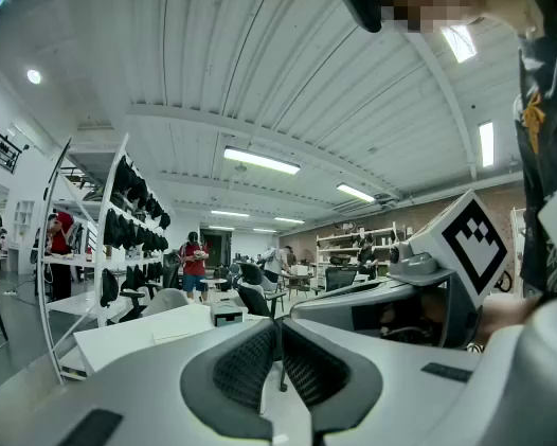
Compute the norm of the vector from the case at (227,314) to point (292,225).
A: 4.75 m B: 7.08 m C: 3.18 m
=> A: 4.75 m
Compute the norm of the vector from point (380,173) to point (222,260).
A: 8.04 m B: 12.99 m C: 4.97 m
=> C: 4.97 m
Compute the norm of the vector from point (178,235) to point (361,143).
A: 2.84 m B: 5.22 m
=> B: 5.22 m
